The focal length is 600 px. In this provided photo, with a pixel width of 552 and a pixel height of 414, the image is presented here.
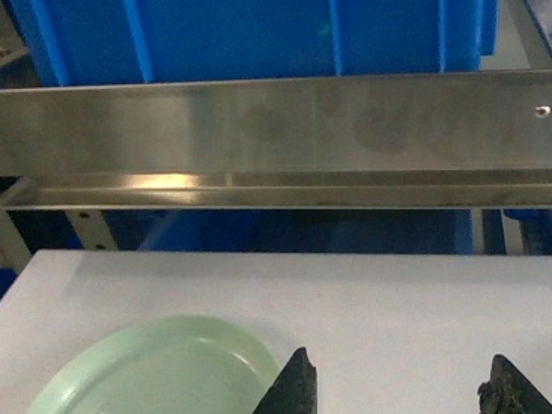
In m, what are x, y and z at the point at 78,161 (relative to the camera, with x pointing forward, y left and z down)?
(0.470, 0.149, -0.033)

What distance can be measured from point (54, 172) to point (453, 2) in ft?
1.05

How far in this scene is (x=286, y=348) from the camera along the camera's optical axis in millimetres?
444

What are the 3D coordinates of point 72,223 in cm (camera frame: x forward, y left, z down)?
(72.5, 23.7, 2.1)

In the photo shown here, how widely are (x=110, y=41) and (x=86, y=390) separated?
0.811ft

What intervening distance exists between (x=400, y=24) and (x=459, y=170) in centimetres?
10.8

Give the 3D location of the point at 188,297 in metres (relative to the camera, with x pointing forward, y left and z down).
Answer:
(0.506, 0.073, 0.077)

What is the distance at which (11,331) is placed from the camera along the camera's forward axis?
0.52 metres

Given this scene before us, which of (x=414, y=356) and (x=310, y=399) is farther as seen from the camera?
(x=414, y=356)

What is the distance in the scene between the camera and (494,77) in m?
0.36

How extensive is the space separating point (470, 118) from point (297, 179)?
0.427ft

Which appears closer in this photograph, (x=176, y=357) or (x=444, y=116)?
(x=444, y=116)

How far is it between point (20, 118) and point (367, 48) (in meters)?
0.26

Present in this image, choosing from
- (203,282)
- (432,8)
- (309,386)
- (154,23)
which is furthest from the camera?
(203,282)

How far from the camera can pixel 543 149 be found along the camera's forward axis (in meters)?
0.38

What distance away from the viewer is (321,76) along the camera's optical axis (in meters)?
0.39

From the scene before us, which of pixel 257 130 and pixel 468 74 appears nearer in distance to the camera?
pixel 468 74

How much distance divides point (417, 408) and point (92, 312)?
0.926 feet

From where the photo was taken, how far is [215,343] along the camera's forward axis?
1.479 ft

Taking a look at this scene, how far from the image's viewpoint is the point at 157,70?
42.9cm

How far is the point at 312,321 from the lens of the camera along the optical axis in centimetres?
46.0

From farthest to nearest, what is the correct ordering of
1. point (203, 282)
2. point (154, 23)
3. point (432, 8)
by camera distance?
point (203, 282) > point (154, 23) > point (432, 8)

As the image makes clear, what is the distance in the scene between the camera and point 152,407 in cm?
42.1
